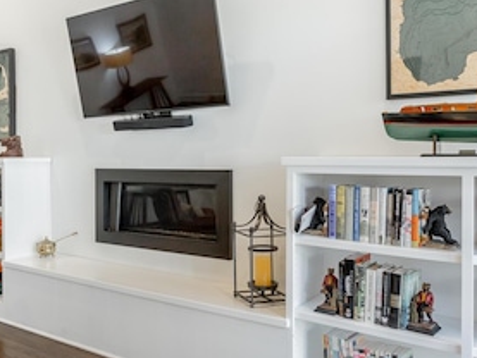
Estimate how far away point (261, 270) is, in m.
2.688
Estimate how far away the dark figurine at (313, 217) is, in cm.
238.7
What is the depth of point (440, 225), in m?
2.088
